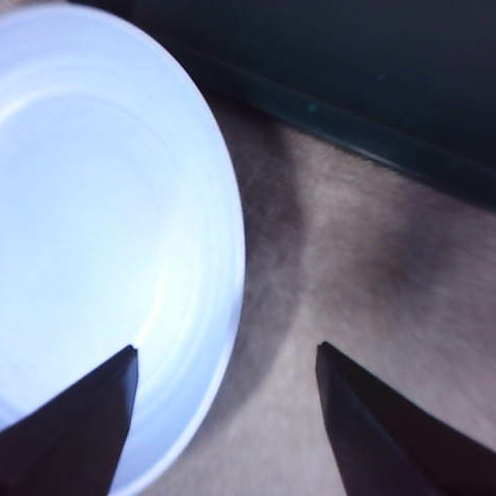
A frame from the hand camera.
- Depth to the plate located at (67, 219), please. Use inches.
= 8.1
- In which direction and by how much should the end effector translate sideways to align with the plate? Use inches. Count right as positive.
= -2.8
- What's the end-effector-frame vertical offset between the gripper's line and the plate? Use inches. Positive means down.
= -0.3
